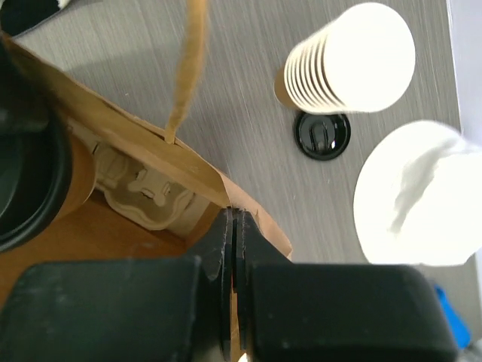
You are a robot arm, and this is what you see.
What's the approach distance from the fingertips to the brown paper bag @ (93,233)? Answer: 74 millimetres.
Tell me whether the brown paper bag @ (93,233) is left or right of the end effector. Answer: Left.
